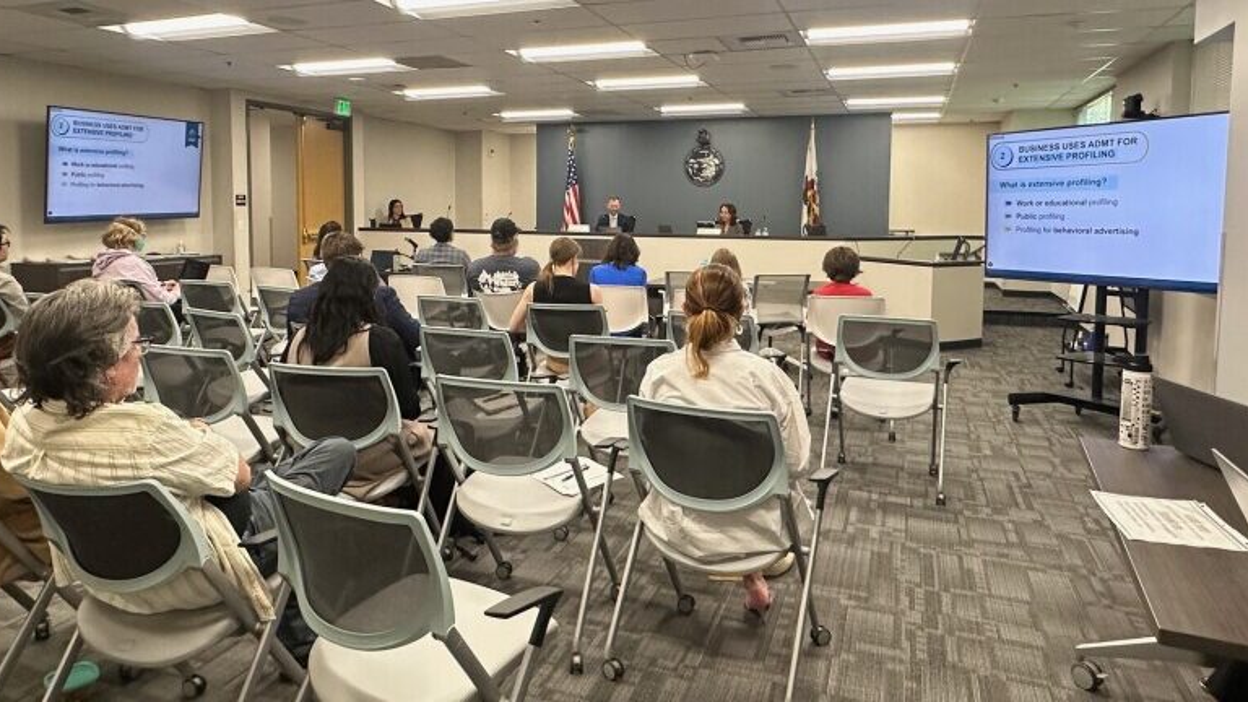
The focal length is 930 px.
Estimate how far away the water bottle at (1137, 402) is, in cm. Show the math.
Endpoints: (1138, 355), (1134, 449)
Actual size ≈ 24.5 cm
Apparent size = √((1138 − 1134)² + (449 − 355)²) = 94 px
Distance from the camera = focal length × actual size ÷ apparent size = 930 × 24.5 ÷ 94 = 242.4 cm
